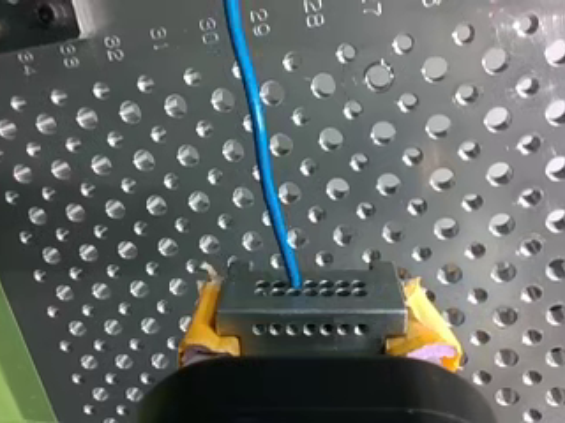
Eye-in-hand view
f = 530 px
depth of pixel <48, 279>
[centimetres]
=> 26.1 centimetres
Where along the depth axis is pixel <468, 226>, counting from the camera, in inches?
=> 8.0 inches
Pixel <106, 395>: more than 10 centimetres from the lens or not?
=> yes
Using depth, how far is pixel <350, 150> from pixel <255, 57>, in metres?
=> 0.050 metres
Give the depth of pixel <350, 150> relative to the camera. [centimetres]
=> 20.3 centimetres
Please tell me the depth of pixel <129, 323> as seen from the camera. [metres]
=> 0.259 metres
